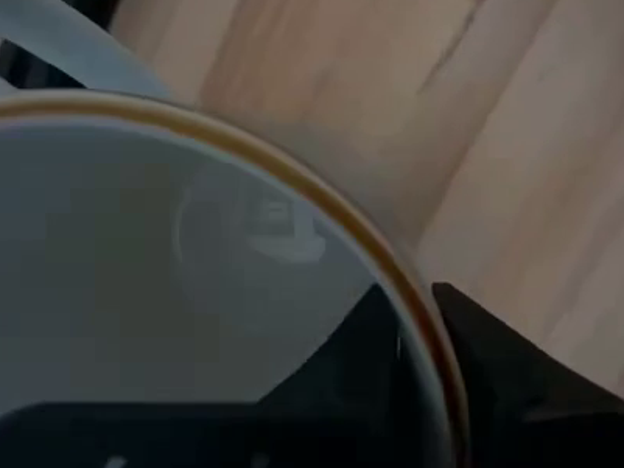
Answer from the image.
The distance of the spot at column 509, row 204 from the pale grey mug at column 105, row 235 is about 11.9 cm.
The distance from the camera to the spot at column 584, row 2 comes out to 14.2 cm.
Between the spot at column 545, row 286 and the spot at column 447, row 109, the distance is 6.9 cm.
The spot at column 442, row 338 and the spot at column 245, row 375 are 6.6 cm apart.
